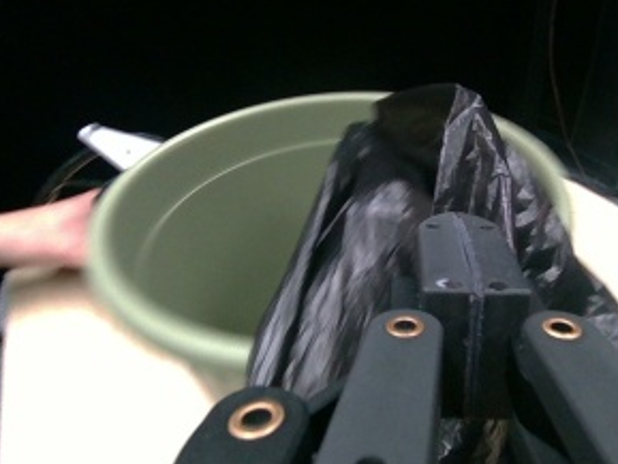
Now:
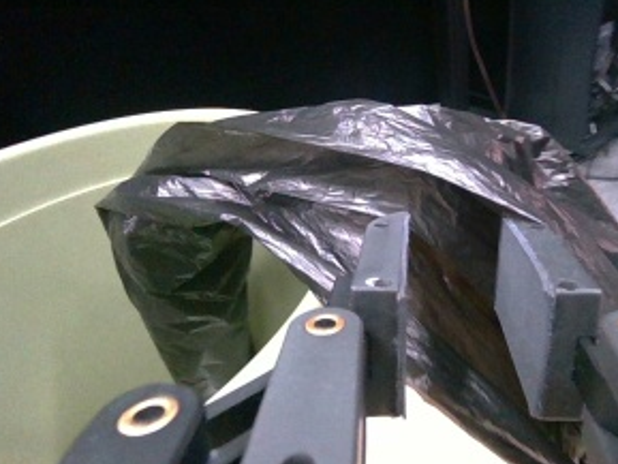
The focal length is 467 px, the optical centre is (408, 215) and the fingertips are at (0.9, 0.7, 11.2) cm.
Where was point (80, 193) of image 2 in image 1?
[283, 151]
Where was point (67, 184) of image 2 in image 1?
[277, 142]
